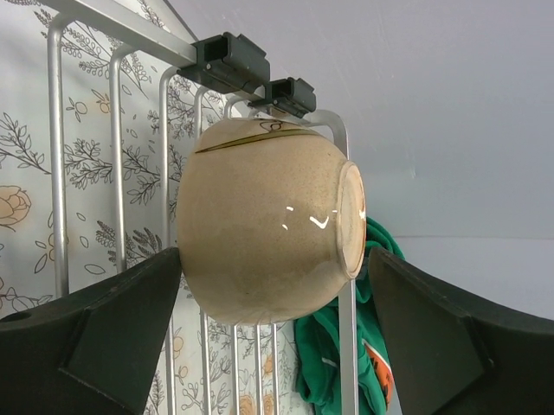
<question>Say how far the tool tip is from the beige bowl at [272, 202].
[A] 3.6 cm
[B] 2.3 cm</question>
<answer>A</answer>
